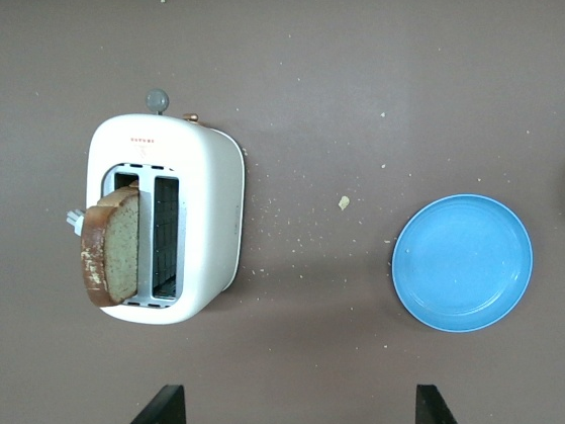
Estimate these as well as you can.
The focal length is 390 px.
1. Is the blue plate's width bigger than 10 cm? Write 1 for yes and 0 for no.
1
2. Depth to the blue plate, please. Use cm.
About 56.2 cm.
